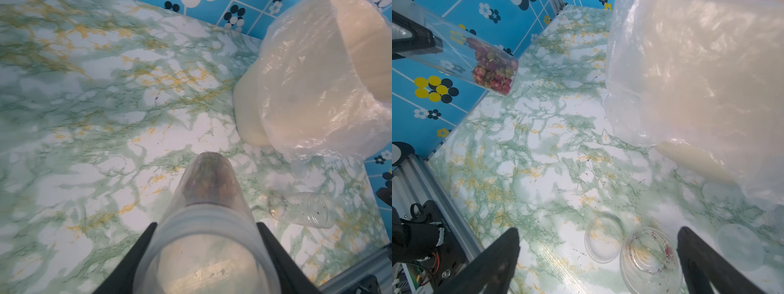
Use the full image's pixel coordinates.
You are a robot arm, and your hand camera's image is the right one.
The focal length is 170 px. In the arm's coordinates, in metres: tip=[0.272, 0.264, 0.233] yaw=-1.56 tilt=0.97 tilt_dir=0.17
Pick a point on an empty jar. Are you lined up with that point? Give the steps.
Empty jar: at (649, 253)
Spot straight below the gripper: (623, 237)
Gap right in the picture ≈ 0.042 m
Gap up in the picture ≈ -0.022 m
Picture right, in the arm's axes = (cos(yaw), sin(yaw)) = (cos(-1.56), sin(-1.56)) = (0.011, -1.000)
Picture up, in the arm's axes = (-sin(yaw), cos(yaw)) = (1.000, 0.011)
Move = gap right × picture right + gap up × picture up = 0.042 × (0.011, -1.000) + (-0.022) × (1.000, 0.011) = (-0.022, -0.042) m
Target = tip + move = (0.272, 0.264) + (-0.022, -0.042) = (0.250, 0.222) m
Distance to move = √((-0.022)² + (-0.042)²) = 0.047 m
Lined up (within 0.02 m)? 0.047 ≥ 0.02, so no
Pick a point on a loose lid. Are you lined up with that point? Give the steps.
Loose lid: at (602, 239)
Spot straight below the gripper: (623, 237)
Gap right in the picture ≈ -0.035 m
Gap up in the picture ≈ -0.005 m
Picture right, in the arm's axes = (cos(yaw), sin(yaw)) = (cos(-1.56), sin(-1.56)) = (0.011, -1.000)
Picture up, in the arm's axes = (-sin(yaw), cos(yaw)) = (1.000, 0.011)
Move = gap right × picture right + gap up × picture up = -0.035 × (0.011, -1.000) + (-0.005) × (1.000, 0.011) = (-0.005, 0.035) m
Target = tip + move = (0.272, 0.264) + (-0.005, 0.035) = (0.267, 0.299) m
Distance to move = √((-0.005)² + 0.035²) = 0.035 m
Lined up (within 0.02 m)? 0.035 ≥ 0.02, so no
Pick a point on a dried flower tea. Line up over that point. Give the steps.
Dried flower tea: at (495, 71)
Spot straight below the gripper: (623, 237)
Gap right in the picture ≈ -0.152 m
Gap up in the picture ≈ 0.192 m
Picture right, in the arm's axes = (cos(yaw), sin(yaw)) = (cos(-1.56), sin(-1.56)) = (0.011, -1.000)
Picture up, in the arm's axes = (-sin(yaw), cos(yaw)) = (1.000, 0.011)
Move = gap right × picture right + gap up × picture up = -0.152 × (0.011, -1.000) + 0.192 × (1.000, 0.011) = (0.190, 0.154) m
Target = tip + move = (0.272, 0.264) + (0.190, 0.154) = (0.462, 0.418) m
Distance to move = √(0.190² + 0.154²) = 0.245 m
Lined up already (within 0.02 m)? 0.245 ≥ 0.02, so no
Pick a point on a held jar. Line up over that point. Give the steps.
Held jar: at (468, 59)
Spot straight below the gripper: (623, 237)
Gap right in the picture ≈ -0.171 m
Gap up in the picture ≈ 0.189 m
Picture right, in the arm's axes = (cos(yaw), sin(yaw)) = (cos(-1.56), sin(-1.56)) = (0.011, -1.000)
Picture up, in the arm's axes = (-sin(yaw), cos(yaw)) = (1.000, 0.011)
Move = gap right × picture right + gap up × picture up = -0.171 × (0.011, -1.000) + 0.189 × (1.000, 0.011) = (0.187, 0.173) m
Target = tip + move = (0.272, 0.264) + (0.187, 0.173) = (0.459, 0.437) m
Distance to move = √(0.187² + 0.173²) = 0.255 m
Lined up already (within 0.02 m)? 0.255 ≥ 0.02, so no
